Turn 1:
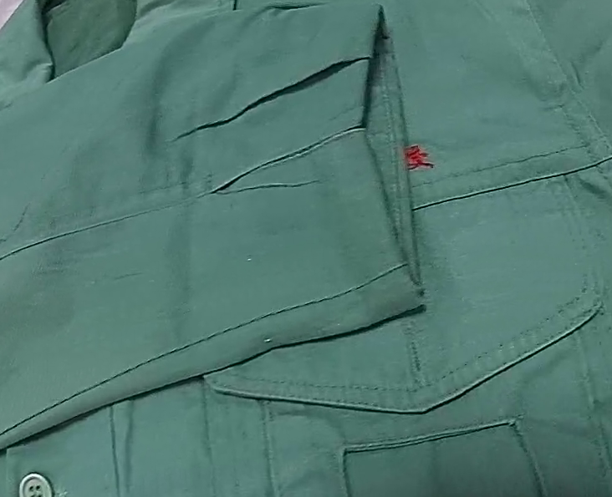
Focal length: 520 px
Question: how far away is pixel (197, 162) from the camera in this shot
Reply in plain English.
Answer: The distance between the lens and pixel (197, 162) is 7.6 in.

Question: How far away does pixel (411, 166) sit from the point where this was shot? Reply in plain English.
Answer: From the lens, pixel (411, 166) is about 6.8 in away.

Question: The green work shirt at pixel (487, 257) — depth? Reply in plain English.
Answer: The depth of the green work shirt at pixel (487, 257) is 6.1 in.

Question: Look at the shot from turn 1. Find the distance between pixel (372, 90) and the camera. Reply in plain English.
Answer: Looking through the camera, pixel (372, 90) is about 7.4 in away.

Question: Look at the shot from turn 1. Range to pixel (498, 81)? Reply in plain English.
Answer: The camera sees pixel (498, 81) at a depth of 6.9 in.

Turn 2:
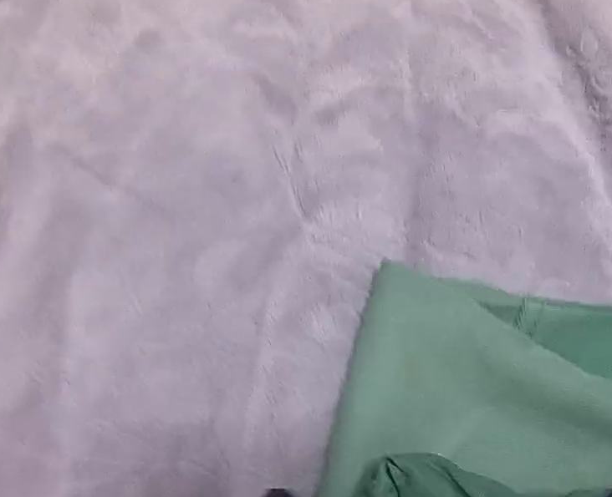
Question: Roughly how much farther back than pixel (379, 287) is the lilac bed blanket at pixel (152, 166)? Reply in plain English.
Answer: The range offset of the lilac bed blanket at pixel (152, 166) beyond pixel (379, 287) is 2.2 in.

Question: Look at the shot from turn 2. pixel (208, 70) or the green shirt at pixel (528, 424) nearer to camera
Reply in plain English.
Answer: Looking at pixel (208, 70) and the green shirt at pixel (528, 424), the camera sits closer to the green shirt at pixel (528, 424).

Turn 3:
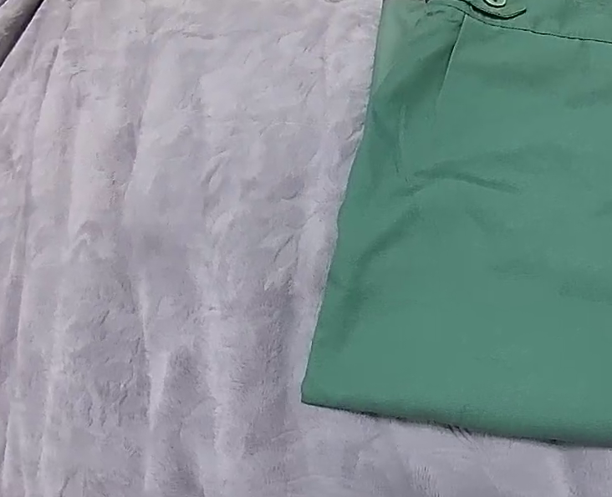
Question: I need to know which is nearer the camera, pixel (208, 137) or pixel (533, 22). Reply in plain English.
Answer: Weighing pixel (208, 137) against pixel (533, 22) for camera distance, the nearer is pixel (533, 22).

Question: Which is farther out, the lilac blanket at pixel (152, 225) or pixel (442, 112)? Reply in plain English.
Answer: Of the lilac blanket at pixel (152, 225) and pixel (442, 112), the camera is farther from the lilac blanket at pixel (152, 225).

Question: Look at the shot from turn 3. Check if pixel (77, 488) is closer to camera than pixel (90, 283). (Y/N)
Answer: Y.

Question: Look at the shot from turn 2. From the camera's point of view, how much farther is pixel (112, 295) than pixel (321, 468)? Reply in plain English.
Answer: Pixel (112, 295) is farther from the camera than pixel (321, 468) by 1.7 in.

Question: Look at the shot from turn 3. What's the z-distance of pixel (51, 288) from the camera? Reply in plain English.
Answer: The distance between the lens and pixel (51, 288) is 12.5 in.

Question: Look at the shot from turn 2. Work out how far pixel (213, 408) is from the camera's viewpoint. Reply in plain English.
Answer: From where the picture was taken, pixel (213, 408) is about 7.5 in away.

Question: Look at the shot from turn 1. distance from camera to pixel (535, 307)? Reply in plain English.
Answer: From where the picture was taken, pixel (535, 307) is about 5.7 in away.

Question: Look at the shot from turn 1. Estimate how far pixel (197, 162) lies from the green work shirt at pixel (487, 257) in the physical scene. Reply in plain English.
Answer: The distance of the green work shirt at pixel (487, 257) from pixel (197, 162) is about 4.4 in.

